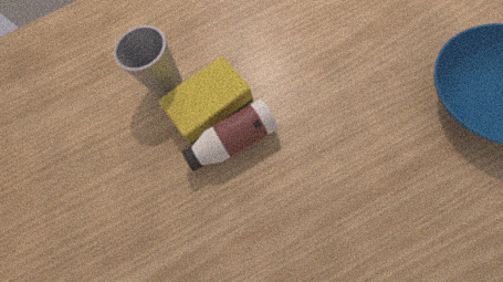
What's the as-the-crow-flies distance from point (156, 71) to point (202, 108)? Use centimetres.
7.3 centimeters

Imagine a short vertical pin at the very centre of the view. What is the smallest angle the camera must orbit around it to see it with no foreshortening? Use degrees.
68 deg

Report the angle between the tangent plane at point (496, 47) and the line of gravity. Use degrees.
47 deg

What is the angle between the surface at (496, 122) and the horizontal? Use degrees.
3 deg

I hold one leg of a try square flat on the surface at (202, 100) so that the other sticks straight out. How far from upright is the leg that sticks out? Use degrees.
0 deg

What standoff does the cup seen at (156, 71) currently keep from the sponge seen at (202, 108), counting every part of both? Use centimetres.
1.1 centimeters

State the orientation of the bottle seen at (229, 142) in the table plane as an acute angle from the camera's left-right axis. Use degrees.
30 deg

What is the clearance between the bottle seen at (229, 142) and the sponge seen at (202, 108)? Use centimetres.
0.8 centimeters

